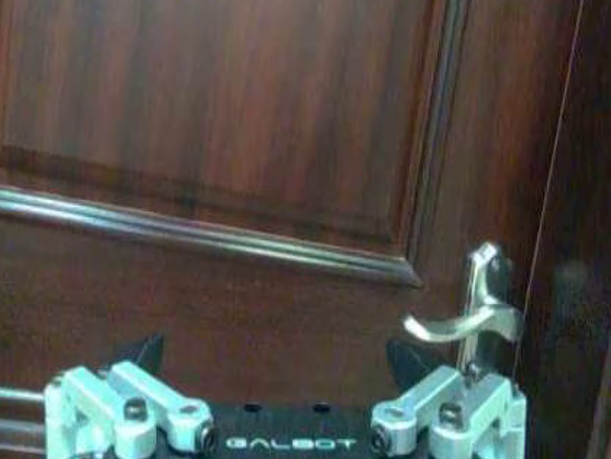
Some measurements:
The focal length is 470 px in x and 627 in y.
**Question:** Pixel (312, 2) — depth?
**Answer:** 42.1 cm

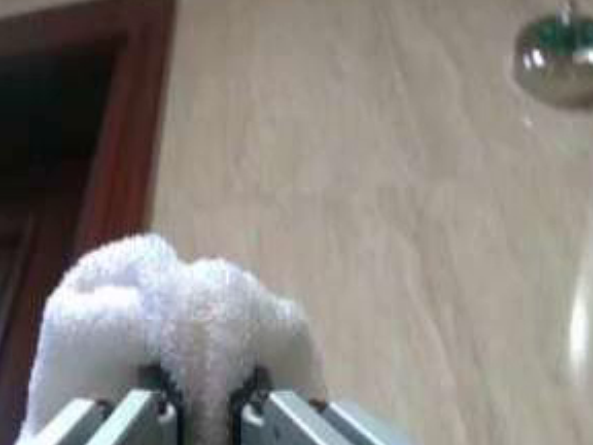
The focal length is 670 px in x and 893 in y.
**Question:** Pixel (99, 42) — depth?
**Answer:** 83.2 cm

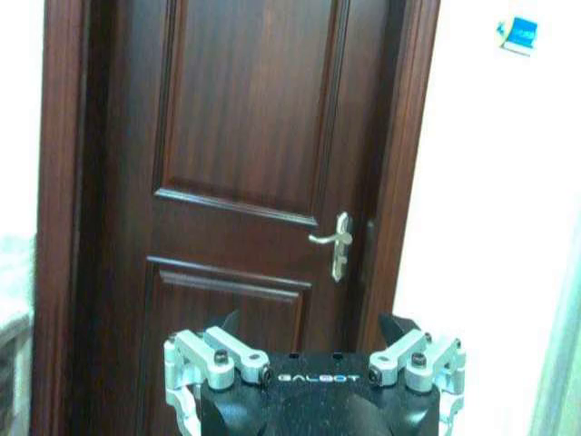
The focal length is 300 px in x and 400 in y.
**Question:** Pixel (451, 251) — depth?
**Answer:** 76.5 cm

